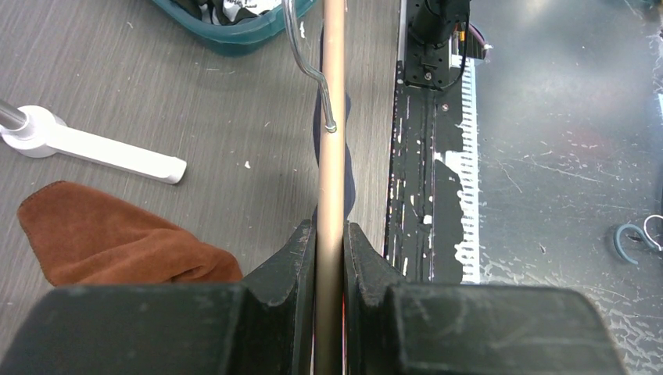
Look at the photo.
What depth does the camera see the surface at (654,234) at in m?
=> 0.492 meters
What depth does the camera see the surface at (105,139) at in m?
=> 0.409 meters
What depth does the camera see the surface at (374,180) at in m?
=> 0.464 meters
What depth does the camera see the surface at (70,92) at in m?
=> 0.440 meters
